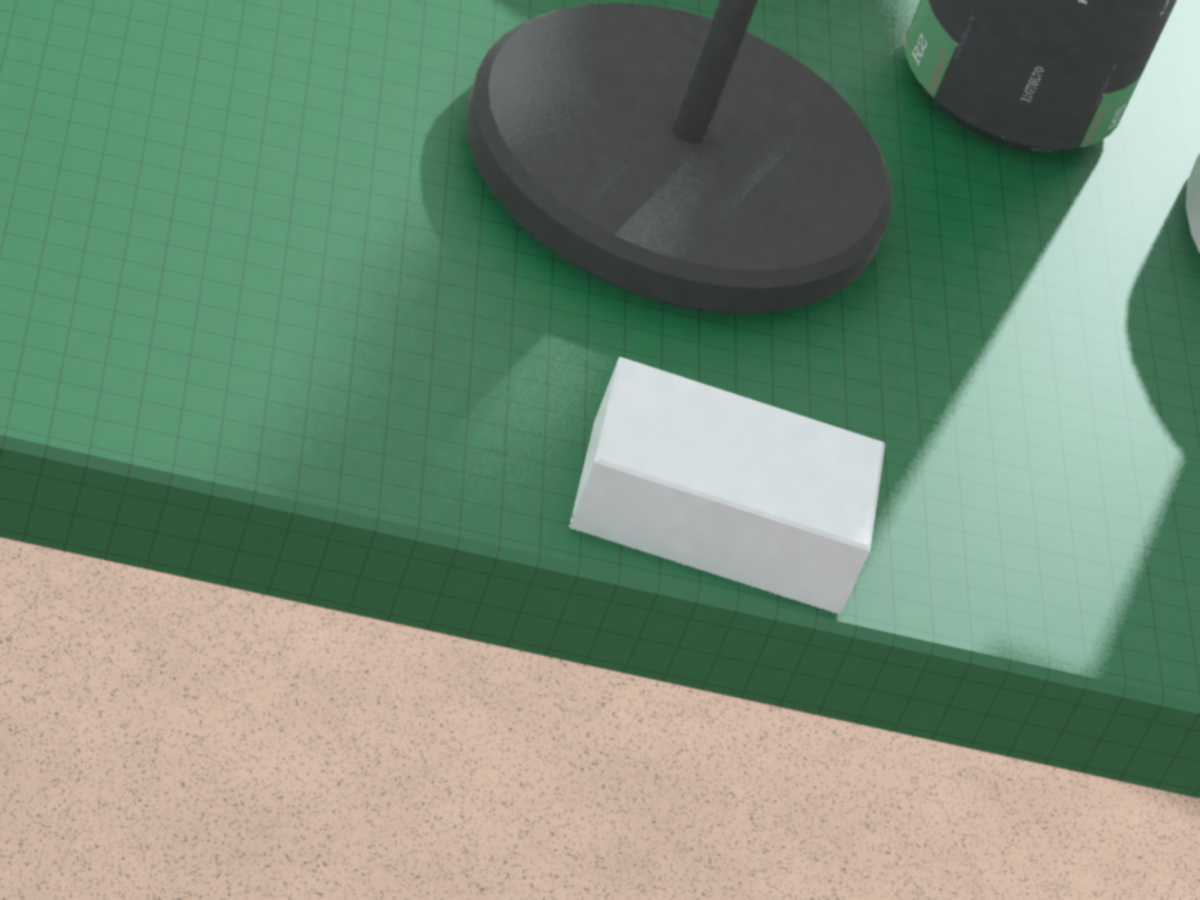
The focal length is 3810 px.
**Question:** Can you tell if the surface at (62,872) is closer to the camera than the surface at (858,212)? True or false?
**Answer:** False

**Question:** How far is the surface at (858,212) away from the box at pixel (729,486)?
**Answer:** 127 millimeters

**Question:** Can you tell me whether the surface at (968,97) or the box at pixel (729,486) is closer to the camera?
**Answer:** The box at pixel (729,486)

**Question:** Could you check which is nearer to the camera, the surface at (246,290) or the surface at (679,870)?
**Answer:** The surface at (246,290)

